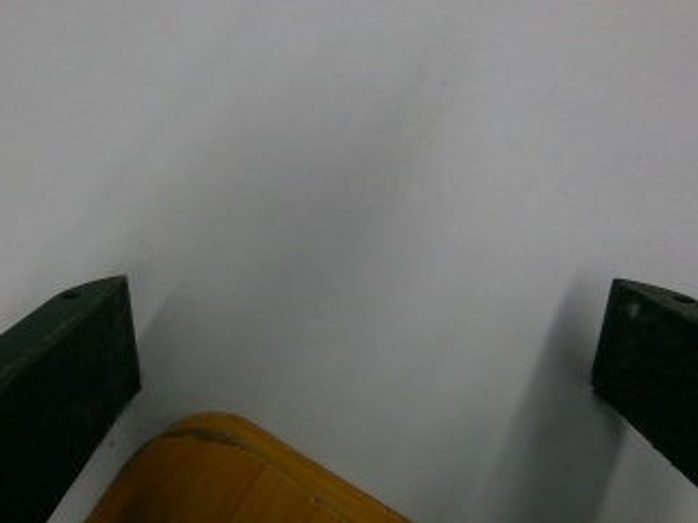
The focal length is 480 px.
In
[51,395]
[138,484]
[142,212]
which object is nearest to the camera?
[51,395]

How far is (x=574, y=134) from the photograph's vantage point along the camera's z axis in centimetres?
11.4

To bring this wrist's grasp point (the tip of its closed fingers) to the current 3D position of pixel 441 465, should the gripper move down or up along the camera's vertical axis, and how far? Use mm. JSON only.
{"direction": "down", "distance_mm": 32}

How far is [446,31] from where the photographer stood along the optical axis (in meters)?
0.120

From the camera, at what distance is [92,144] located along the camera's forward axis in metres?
0.107

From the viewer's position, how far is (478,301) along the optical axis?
0.101 meters

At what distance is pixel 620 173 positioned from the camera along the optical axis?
11.2cm

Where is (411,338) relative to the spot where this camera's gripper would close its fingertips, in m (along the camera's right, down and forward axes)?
(0.009, 0.008, -0.015)

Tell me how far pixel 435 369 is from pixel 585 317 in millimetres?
34

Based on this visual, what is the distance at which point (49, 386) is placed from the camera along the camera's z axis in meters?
0.059

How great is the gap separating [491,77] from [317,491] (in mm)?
100

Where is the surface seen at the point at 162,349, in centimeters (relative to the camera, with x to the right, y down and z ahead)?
(-3.8, 1.8, 9.5)

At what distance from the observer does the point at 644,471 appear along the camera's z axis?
94 millimetres

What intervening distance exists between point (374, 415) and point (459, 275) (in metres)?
0.034

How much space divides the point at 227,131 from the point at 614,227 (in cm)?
9.0

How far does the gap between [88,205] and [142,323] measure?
3.0 centimetres

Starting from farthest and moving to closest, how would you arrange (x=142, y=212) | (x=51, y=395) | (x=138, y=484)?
(x=142, y=212) → (x=138, y=484) → (x=51, y=395)

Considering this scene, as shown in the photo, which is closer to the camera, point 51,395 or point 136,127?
point 51,395

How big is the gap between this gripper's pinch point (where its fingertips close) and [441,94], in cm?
5.1

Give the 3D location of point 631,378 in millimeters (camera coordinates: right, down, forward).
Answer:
(47, 19, 81)

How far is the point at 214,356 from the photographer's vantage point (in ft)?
0.314

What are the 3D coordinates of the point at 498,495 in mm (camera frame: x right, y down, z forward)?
(28, 45, 91)

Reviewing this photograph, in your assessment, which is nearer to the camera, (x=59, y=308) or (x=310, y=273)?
(x=59, y=308)

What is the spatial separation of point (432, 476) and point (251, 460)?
0.115 ft

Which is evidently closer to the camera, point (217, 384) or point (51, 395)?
point (51, 395)

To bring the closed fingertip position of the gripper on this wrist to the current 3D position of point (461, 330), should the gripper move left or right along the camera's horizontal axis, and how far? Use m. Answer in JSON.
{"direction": "right", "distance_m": 0.020}

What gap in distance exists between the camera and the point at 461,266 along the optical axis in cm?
10.3
